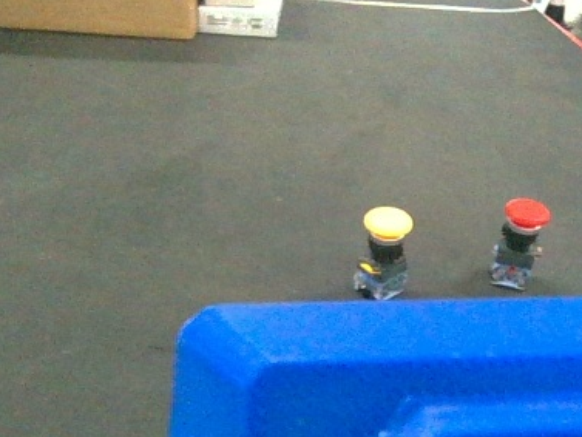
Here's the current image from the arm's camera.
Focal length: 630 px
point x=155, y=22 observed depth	44.9 in
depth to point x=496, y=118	36.6 in
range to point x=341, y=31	50.1 in
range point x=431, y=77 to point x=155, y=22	19.0 in
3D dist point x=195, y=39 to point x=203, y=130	15.2 in
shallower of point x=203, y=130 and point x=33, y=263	point x=33, y=263
